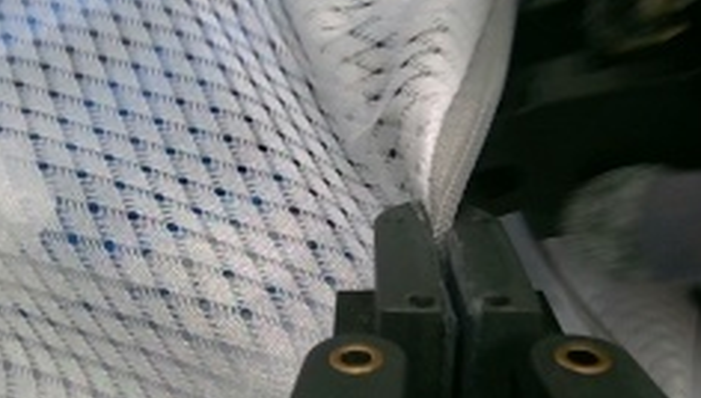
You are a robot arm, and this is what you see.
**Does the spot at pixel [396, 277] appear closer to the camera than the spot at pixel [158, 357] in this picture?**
yes

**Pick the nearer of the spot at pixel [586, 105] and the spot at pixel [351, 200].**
the spot at pixel [586, 105]

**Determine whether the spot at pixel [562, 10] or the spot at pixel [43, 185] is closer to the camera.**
the spot at pixel [562, 10]

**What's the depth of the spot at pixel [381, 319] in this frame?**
approximately 3 in

